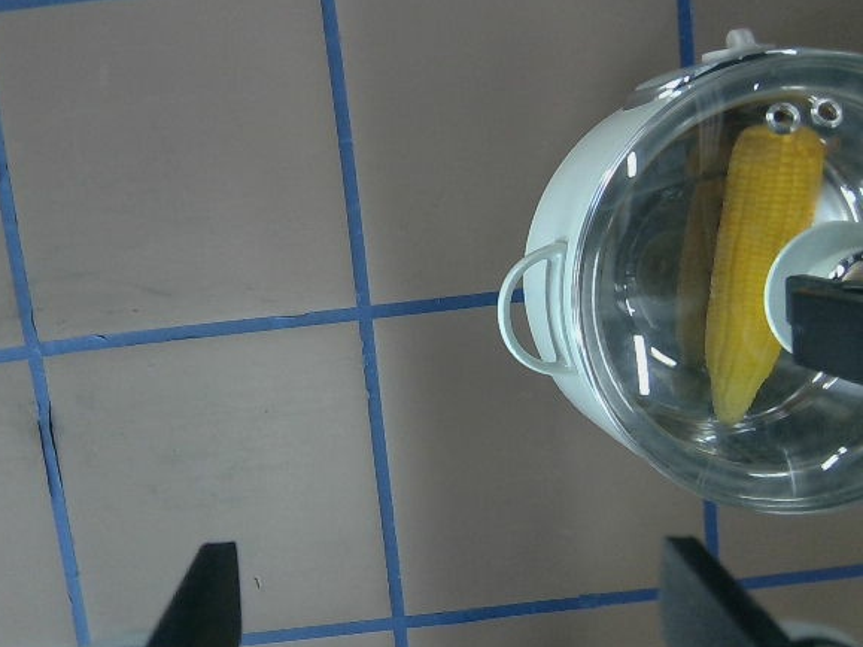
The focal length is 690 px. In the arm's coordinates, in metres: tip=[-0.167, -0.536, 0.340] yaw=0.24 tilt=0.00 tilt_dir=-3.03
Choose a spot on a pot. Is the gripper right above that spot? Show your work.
Pot: pixel (599, 309)
Where the gripper would land: (409, 338)
Offset right in the image ≈ 0.099 m
Offset up in the image ≈ 0.033 m
Image right, in the arm's axes = (cos(yaw), sin(yaw)) = (cos(0.24), sin(0.24)) = (0.971, 0.238)
Image up, in the arm's axes = (-sin(yaw), cos(yaw)) = (-0.238, 0.971)
Move = offset right · image right + offset up · image up = 0.099 · (0.971, 0.238) + 0.033 · (-0.238, 0.971) = (0.088, 0.056) m
Goal = tip + move = (-0.167, -0.536) + (0.088, 0.056) = (-0.079, -0.480) m
Distance to move = √(0.088² + 0.056²) = 0.104 m
Lined up (within 0.02 m)? 0.104 ≥ 0.02, so no
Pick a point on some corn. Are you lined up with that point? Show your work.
Corn: pixel (775, 170)
Where the gripper would land: (409, 338)
Offset right in the image ≈ 0.207 m
Offset up in the image ≈ 0.109 m
Image right, in the arm's axes = (cos(yaw), sin(yaw)) = (cos(0.24), sin(0.24)) = (0.971, 0.238)
Image up, in the arm's axes = (-sin(yaw), cos(yaw)) = (-0.238, 0.971)
Move = offset right · image right + offset up · image up = 0.207 · (0.971, 0.238) + 0.109 · (-0.238, 0.971) = (0.175, 0.155) m
Goal = tip + move = (-0.167, -0.536) + (0.175, 0.155) = (0.008, -0.381) m
Distance to move = √(0.175² + 0.155²) = 0.234 m
Lined up (within 0.02 m)? 0.234 ≥ 0.02, so no
